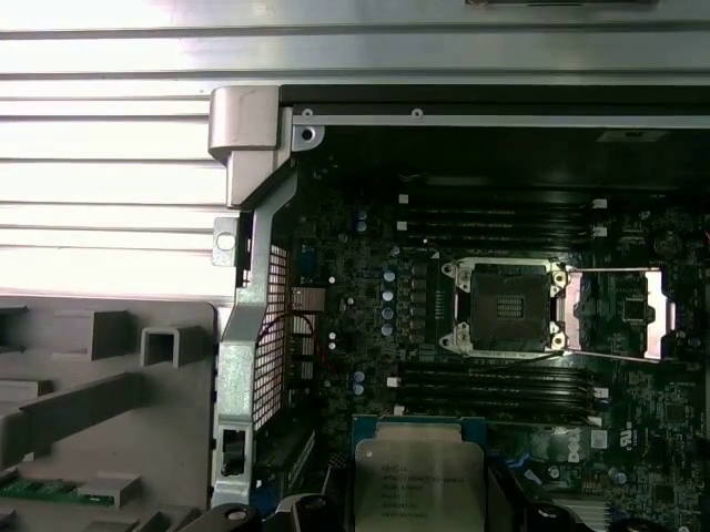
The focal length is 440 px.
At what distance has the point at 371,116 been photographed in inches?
7.71

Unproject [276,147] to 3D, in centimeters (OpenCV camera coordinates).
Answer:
(-3.6, -5.6, 20.0)

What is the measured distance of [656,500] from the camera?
313 millimetres

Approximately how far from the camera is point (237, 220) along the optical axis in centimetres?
21.4

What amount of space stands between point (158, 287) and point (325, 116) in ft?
0.822

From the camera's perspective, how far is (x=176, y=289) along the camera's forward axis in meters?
0.374

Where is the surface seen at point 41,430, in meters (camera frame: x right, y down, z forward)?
(-0.186, 0.095, 0.257)

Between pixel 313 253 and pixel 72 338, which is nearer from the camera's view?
pixel 313 253

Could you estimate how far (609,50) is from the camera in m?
0.355

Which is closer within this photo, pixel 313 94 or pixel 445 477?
pixel 445 477

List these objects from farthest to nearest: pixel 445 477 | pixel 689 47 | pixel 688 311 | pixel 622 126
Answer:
pixel 689 47
pixel 688 311
pixel 622 126
pixel 445 477

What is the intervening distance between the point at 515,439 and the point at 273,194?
9.90 inches

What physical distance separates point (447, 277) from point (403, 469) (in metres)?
0.213

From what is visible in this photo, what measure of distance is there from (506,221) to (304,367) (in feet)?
0.614

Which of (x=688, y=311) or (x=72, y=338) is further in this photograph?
(x=72, y=338)

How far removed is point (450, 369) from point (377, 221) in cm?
12.5

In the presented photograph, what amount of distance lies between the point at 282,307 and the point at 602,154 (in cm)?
20.9

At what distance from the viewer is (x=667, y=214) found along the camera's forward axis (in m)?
0.322

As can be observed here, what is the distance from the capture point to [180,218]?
0.376 m

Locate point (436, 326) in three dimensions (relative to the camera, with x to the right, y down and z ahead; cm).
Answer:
(6.2, 4.2, 33.2)

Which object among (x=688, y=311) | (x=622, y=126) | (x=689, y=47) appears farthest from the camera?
(x=689, y=47)

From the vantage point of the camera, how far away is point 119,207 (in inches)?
15.04

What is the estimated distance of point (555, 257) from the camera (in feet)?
1.064
